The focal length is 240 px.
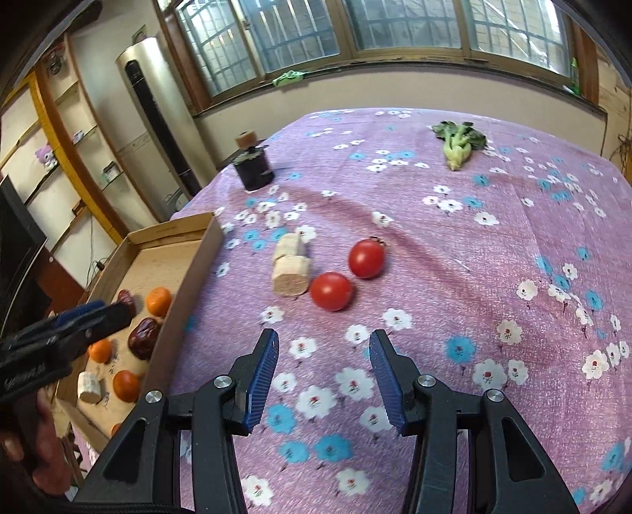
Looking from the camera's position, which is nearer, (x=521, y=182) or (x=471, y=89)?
(x=521, y=182)

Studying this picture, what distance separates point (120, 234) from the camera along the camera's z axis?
145.5 centimetres

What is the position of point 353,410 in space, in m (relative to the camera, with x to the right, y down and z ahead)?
(0.020, 0.088, 0.137)

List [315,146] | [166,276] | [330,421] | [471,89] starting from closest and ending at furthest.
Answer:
[330,421] → [166,276] → [315,146] → [471,89]

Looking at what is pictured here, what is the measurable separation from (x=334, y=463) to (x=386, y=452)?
0.107 feet

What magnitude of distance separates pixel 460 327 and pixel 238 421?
0.155 metres

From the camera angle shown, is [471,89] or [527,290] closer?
[527,290]

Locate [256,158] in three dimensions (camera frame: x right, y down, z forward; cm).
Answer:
(-9.9, -17.3, 33.2)

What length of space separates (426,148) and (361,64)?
0.981 m

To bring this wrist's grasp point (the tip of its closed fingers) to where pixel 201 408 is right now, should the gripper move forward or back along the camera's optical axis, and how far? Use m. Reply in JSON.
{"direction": "back", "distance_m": 0.068}

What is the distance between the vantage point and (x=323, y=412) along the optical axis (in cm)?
14.1

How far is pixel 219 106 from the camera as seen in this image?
139.8cm

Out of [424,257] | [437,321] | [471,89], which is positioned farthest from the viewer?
[471,89]

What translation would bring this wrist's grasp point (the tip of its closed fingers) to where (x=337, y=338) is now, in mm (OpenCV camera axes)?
(10, 12, 45)

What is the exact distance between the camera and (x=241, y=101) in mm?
1303

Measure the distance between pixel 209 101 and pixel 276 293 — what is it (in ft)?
6.968

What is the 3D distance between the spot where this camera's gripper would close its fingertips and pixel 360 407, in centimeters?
5.6

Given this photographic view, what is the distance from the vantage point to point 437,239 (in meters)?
0.206

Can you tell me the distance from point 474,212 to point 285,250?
19.6 cm

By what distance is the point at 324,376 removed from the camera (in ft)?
0.517

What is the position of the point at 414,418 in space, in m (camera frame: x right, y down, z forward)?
(0.029, 0.047, 0.064)

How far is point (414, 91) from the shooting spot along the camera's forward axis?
2.843ft

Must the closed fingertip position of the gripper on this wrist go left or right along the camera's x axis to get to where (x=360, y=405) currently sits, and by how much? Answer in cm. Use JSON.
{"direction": "right", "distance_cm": 2.4}

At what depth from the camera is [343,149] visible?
15.14 inches

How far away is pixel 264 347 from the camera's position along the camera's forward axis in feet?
0.325

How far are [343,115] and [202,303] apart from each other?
556 millimetres

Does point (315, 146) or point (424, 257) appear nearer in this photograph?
point (424, 257)
